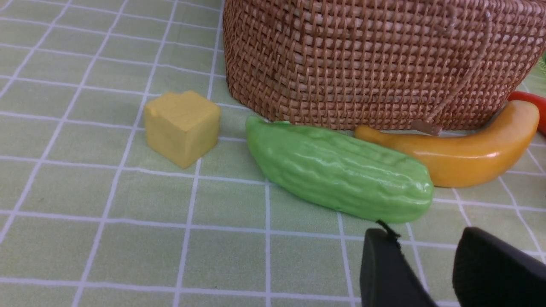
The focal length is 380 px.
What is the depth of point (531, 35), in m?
0.279
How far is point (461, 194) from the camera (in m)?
0.293
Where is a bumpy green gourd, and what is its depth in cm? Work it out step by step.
Position in the image: (349, 175)
Endpoints: (247, 141), (431, 202)
Span in the image = √((431 − 247)² + (202 − 141)²) = 194 px
Real span ≈ 12.3 cm
Distance = focal length × real span / span in the image = 380 × 12.3 / 194 = 24.1 cm
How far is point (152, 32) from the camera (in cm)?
36.1
